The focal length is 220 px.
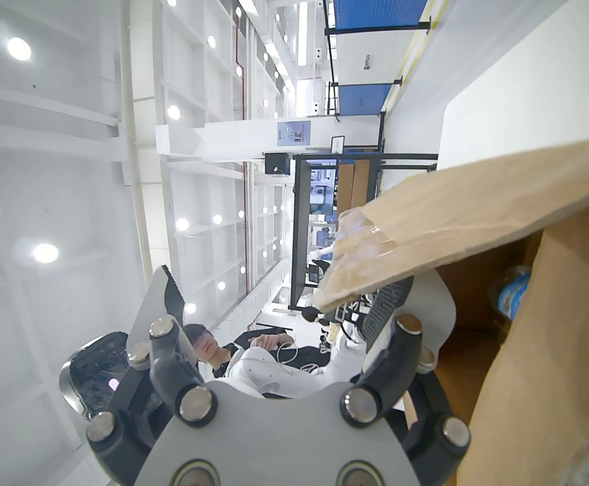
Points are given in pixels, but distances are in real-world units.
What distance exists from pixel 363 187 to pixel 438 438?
3.354 ft

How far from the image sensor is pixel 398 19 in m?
2.137

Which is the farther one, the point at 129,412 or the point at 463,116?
the point at 463,116

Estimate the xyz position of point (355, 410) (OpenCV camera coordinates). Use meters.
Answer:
(0.017, 0.042, 0.056)

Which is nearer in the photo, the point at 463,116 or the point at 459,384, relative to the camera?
the point at 459,384

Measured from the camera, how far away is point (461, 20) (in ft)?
4.996

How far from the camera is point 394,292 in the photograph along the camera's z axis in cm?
8.6

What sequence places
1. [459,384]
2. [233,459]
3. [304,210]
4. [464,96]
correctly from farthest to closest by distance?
[304,210] → [464,96] → [459,384] → [233,459]

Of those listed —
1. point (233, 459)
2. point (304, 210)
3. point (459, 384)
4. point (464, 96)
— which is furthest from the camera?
point (304, 210)

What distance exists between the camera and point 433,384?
0.243 feet

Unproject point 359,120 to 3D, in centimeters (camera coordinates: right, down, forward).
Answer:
(132.1, -224.2, 400.3)

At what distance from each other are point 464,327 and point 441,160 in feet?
1.510

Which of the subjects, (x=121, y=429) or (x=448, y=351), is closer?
(x=121, y=429)

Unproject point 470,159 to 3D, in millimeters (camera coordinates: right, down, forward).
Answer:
(387, -179, 448)

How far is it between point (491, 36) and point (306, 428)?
2.136m

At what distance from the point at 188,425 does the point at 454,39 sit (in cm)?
278.2

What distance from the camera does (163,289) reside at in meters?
0.099

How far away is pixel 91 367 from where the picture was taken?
455mm

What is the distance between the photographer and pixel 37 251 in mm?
2498

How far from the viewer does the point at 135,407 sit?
2.76 inches

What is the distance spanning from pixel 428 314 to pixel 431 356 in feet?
0.045

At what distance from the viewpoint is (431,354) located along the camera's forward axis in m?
0.073

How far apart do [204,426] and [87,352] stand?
60.9 centimetres
